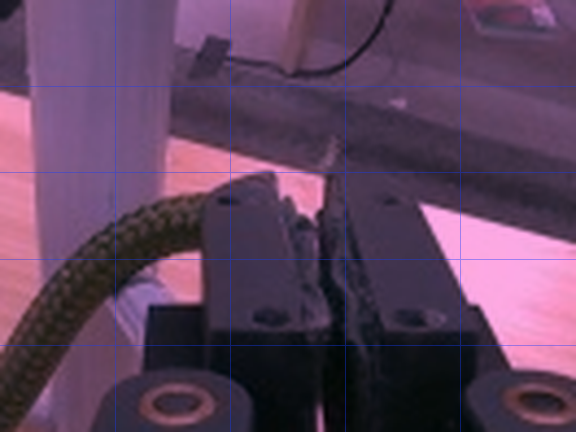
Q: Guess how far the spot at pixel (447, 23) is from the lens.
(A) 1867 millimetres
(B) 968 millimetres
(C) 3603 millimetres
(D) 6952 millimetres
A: (A) 1867 millimetres
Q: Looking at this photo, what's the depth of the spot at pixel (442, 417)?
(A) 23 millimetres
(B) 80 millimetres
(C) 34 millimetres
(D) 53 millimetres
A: (B) 80 millimetres
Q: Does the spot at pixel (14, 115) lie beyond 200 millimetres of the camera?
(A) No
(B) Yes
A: (B) Yes
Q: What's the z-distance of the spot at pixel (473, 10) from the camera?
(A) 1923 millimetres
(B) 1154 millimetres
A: (A) 1923 millimetres
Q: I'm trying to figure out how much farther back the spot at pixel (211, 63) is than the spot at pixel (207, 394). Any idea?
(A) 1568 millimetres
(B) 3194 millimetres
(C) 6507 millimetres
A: (A) 1568 millimetres
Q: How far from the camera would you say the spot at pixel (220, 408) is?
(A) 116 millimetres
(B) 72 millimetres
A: (B) 72 millimetres
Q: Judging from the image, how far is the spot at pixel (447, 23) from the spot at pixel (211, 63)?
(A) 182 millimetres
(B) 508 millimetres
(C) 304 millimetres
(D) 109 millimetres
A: (B) 508 millimetres
